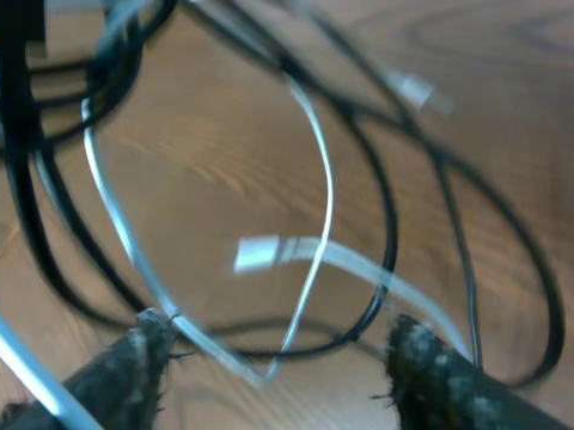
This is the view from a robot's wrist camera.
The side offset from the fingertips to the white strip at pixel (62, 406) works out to 3.3 cm left.
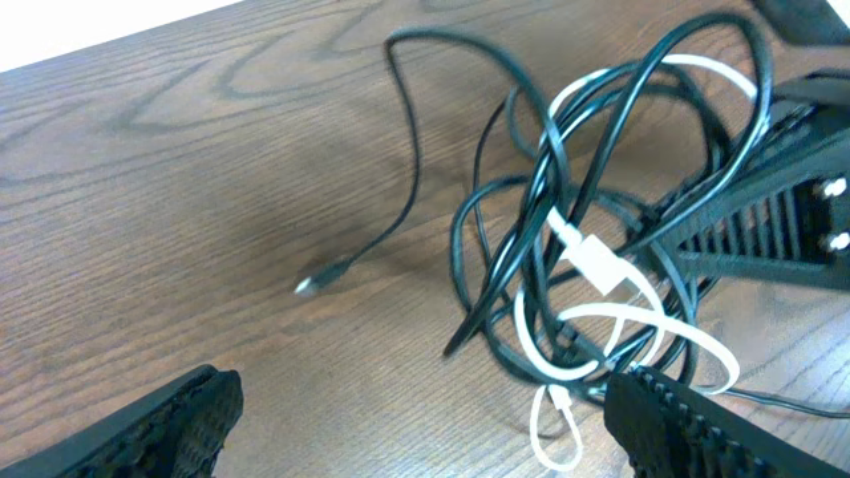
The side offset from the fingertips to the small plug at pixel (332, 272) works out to 7.7 cm left.
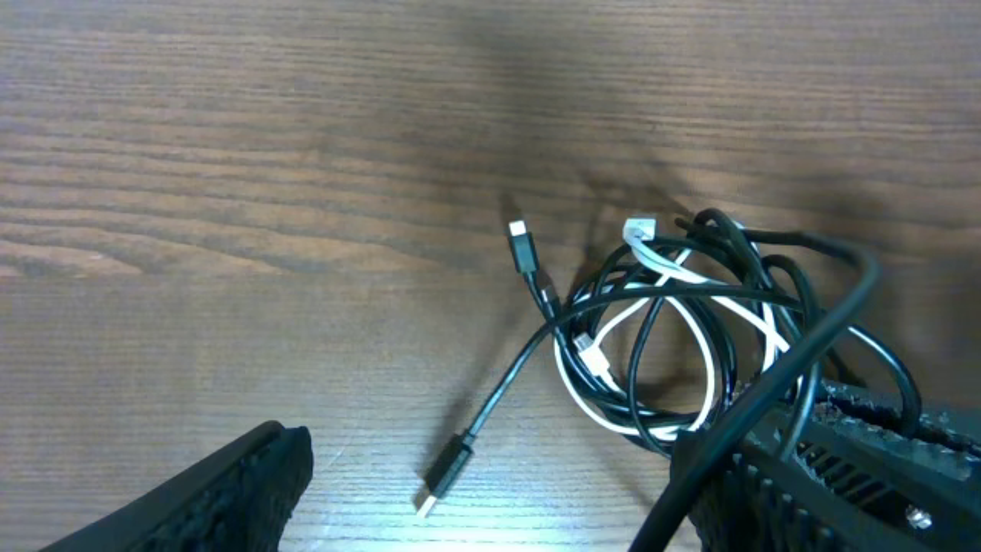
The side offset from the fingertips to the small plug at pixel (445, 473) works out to 2.5 cm left.
